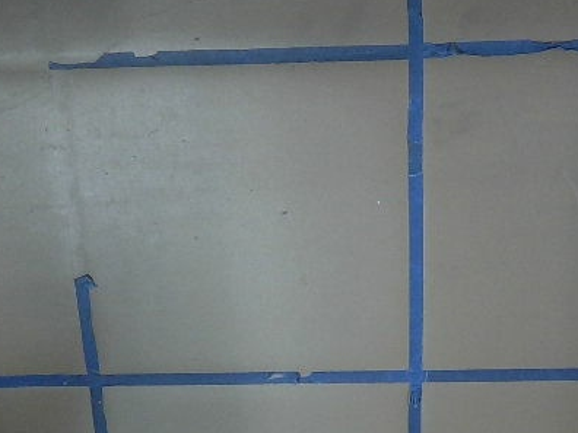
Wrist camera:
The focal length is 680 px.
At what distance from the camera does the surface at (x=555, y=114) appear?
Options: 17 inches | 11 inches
17 inches

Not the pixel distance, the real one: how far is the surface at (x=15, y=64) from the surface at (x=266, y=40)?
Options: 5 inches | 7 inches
7 inches

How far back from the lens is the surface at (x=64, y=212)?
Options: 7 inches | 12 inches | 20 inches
20 inches

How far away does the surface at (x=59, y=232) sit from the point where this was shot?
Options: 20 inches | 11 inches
20 inches

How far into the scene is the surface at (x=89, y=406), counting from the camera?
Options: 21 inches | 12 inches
21 inches

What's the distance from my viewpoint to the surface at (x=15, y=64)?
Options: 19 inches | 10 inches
19 inches

